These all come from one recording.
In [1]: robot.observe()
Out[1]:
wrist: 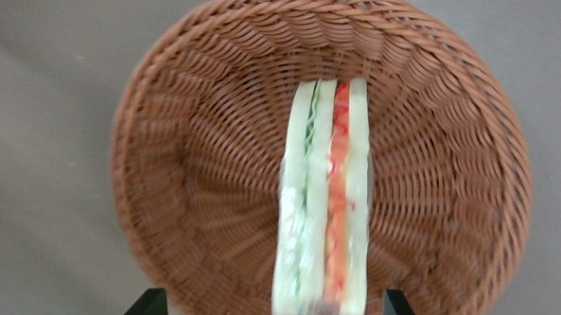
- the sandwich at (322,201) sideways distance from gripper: Right by 0.9 inches.
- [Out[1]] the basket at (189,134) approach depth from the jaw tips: 5.8 inches.
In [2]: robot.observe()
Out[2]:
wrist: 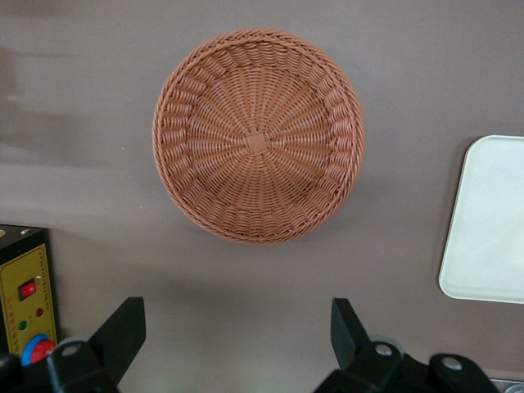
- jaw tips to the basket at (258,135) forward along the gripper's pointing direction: 13.1 inches.
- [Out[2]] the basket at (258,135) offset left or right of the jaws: Right by 0.2 inches.
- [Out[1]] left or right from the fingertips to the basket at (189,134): Left.
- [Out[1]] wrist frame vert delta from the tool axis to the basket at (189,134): Up by 2.5 inches.
